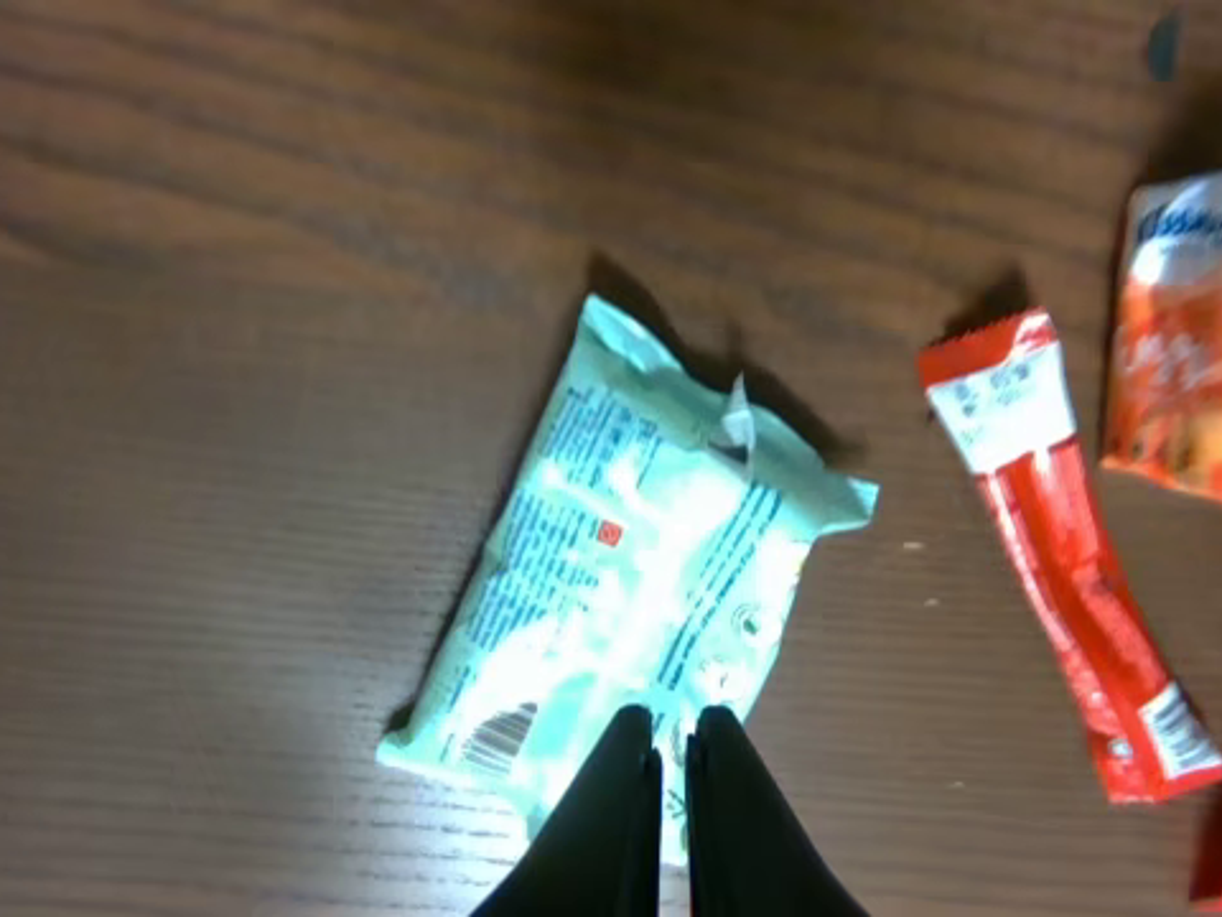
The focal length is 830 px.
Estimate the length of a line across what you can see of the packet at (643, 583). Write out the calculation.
Actual size ≈ 12.4 cm
Edges: (528, 824), (741, 381)
Size in pixels = √((741 - 528)² + (824 - 381)²) = 492 px
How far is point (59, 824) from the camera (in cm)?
21.2
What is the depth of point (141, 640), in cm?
20.5
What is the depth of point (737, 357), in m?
0.210
